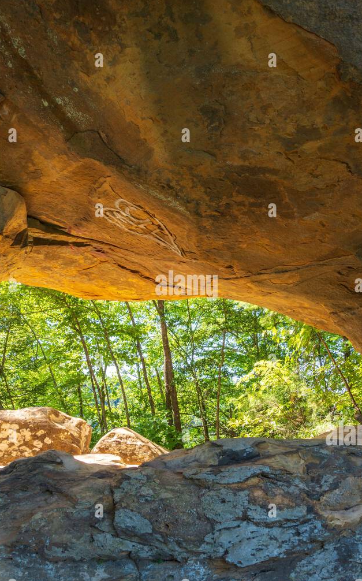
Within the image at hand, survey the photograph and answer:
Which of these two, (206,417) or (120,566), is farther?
(206,417)

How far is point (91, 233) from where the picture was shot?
5602 millimetres

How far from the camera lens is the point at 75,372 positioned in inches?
631

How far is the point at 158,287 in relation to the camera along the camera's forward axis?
6730 mm

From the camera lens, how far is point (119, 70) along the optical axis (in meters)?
3.86

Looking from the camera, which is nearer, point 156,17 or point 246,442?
point 156,17

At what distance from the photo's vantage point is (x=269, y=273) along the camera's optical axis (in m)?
5.49

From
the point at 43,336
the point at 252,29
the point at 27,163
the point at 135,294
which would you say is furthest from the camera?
the point at 43,336

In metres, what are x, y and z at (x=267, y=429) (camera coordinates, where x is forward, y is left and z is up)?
(11.05, -1.79, -2.91)

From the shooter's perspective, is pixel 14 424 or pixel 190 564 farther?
pixel 14 424

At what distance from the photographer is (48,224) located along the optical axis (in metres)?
5.43

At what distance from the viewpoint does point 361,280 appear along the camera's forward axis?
5163 mm

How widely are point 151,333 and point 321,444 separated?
463 inches

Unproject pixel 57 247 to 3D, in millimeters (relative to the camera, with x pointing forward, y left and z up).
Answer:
(5777, 1320, 457)

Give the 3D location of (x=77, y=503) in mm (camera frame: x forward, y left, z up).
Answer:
(4091, 799, -1650)

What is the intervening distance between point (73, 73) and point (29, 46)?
0.34 meters

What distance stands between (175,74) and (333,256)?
2.20 m

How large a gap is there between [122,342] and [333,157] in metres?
12.1

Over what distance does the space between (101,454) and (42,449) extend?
1.42m

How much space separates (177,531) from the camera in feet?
12.9

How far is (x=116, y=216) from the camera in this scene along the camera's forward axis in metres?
5.19

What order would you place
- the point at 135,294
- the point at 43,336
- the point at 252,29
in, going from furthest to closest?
the point at 43,336
the point at 135,294
the point at 252,29

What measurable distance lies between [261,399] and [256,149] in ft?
25.2
